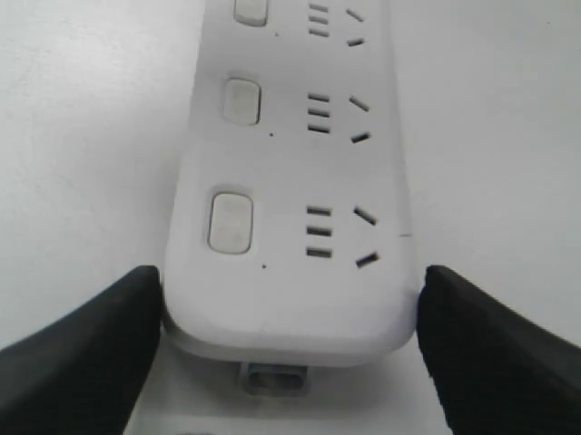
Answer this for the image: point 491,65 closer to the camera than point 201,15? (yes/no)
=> No.
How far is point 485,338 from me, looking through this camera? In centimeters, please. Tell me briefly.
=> In this image, the depth of point 485,338 is roughly 8.9 cm.
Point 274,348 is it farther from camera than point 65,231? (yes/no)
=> No.
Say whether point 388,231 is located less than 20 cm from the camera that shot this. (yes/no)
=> Yes.
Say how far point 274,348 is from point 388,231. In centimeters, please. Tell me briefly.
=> Taking depth into account, point 274,348 and point 388,231 are 4.7 cm apart.
